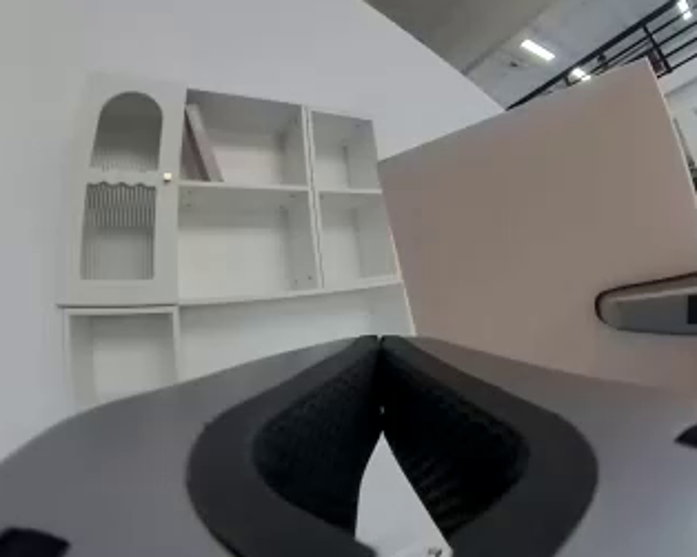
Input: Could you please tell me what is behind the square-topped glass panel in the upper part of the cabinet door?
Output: The panel's top is arched, not square.
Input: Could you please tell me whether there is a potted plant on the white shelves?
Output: No, there isn't.
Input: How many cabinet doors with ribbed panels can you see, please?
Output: One.
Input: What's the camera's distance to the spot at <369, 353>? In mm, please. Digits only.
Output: 110
